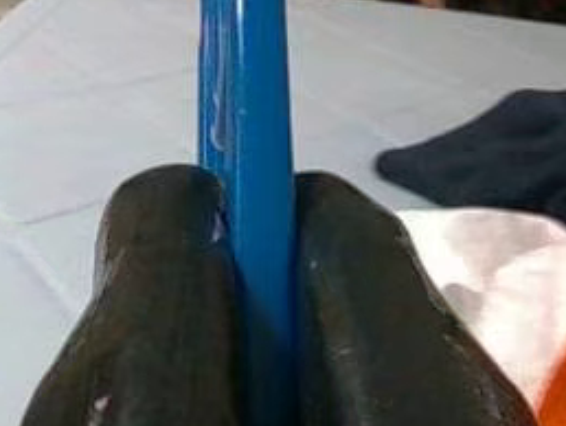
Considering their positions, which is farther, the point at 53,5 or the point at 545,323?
the point at 53,5

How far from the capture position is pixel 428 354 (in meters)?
0.07

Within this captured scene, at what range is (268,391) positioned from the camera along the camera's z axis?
0.07 m

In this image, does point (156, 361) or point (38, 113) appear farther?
point (38, 113)

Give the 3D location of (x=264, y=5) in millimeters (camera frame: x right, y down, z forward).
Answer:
(-2, -22, 94)

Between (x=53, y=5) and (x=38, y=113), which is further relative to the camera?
(x=53, y=5)

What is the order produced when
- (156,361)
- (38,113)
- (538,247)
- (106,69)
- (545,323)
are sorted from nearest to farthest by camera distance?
(156,361) < (545,323) < (538,247) < (38,113) < (106,69)

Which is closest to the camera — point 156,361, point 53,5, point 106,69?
point 156,361

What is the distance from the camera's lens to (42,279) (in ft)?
1.04

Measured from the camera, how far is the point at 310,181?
0.296 ft

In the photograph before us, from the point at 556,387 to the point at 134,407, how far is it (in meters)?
0.18

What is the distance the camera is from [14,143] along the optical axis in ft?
1.37

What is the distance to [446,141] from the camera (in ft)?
1.50

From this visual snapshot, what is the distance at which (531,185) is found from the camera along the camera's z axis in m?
0.41

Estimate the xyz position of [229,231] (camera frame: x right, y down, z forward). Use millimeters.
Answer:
(-5, 2, 83)

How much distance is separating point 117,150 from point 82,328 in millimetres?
368

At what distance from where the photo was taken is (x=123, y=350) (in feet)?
0.21

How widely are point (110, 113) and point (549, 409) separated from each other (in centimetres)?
31.2

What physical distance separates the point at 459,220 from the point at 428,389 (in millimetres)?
276

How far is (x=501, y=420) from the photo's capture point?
65 millimetres

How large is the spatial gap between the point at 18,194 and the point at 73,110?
0.346 feet

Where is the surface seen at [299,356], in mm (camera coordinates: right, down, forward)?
(1, 12, 76)
